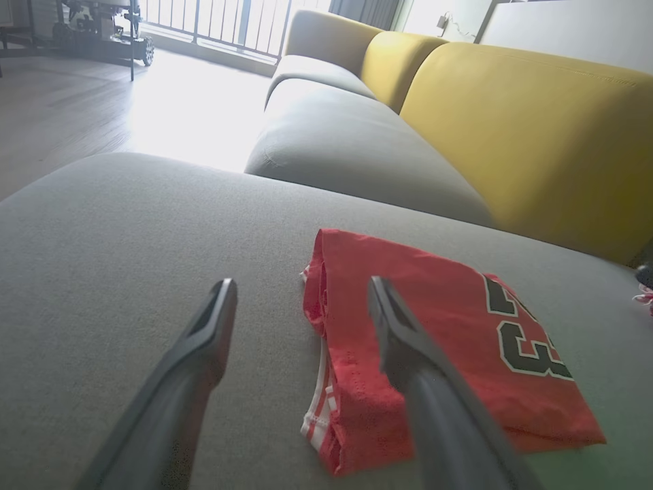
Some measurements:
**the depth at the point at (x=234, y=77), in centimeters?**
About 310.4 cm

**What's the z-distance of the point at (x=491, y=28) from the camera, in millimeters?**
About 1710 mm

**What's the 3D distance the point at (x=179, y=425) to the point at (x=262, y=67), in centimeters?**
About 399.4 cm

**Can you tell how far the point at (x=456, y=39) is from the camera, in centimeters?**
About 201.1 cm

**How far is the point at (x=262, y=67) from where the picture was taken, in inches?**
About 138.4 in

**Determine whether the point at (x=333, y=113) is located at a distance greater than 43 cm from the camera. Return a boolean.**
True

